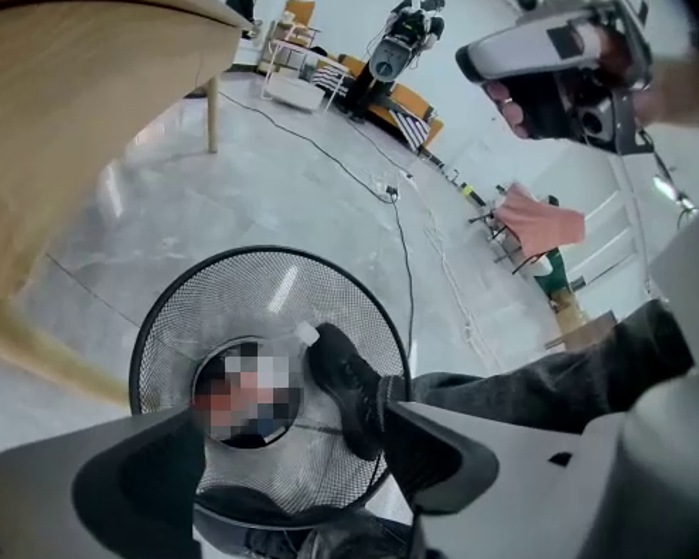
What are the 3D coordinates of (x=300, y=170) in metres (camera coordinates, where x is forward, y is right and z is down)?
(0.864, -0.194, -0.476)

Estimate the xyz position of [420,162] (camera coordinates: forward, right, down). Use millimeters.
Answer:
(2531, 916, -1448)

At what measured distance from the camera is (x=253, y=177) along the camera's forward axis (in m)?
0.675

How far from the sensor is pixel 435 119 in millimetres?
2468

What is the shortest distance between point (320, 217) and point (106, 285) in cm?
64.7

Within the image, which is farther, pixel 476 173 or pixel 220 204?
pixel 476 173

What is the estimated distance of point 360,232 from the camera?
81.8 cm

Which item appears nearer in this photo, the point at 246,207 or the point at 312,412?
the point at 312,412

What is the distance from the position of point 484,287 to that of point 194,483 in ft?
5.180

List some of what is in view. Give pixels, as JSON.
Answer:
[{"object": "bin", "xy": [174, 350]}]

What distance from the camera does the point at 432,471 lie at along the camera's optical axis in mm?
52

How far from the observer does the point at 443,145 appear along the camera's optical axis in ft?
9.736

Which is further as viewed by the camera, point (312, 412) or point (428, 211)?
point (428, 211)

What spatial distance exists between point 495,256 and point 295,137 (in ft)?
6.753

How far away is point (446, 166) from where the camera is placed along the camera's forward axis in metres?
3.144

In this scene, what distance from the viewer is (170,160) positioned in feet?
1.687

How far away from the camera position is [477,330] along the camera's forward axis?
96.4 cm

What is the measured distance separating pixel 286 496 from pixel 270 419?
0.500 ft
